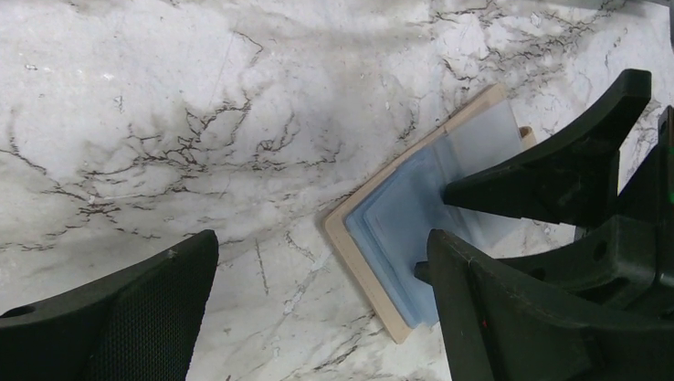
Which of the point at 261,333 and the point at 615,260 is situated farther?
the point at 261,333

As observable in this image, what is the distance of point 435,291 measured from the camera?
0.139m

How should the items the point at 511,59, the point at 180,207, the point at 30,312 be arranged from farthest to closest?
1. the point at 511,59
2. the point at 180,207
3. the point at 30,312

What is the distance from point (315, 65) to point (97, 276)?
14.4 centimetres

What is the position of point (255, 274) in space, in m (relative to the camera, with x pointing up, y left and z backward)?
(-0.044, 0.043, -0.210)

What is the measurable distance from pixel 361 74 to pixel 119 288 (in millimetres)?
170

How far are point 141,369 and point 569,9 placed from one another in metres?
0.351

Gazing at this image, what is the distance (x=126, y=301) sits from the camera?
85 millimetres

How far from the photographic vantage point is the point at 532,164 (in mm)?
208

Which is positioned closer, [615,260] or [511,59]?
[615,260]

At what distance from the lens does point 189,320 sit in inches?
4.75

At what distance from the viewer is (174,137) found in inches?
7.10

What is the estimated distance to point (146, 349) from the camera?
9.4 cm

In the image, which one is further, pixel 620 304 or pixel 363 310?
pixel 363 310

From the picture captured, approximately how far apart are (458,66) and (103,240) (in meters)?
0.222

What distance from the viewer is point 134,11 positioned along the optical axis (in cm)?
16.5

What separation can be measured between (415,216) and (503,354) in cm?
16.5

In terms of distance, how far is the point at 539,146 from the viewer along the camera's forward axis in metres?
0.211

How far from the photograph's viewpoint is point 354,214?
229 mm

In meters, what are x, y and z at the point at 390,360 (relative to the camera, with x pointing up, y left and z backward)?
(-0.114, -0.036, -0.266)

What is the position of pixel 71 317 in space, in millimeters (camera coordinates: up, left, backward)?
(-22, 47, -69)

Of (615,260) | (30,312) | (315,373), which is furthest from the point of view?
(315,373)

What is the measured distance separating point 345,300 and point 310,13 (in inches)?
6.40
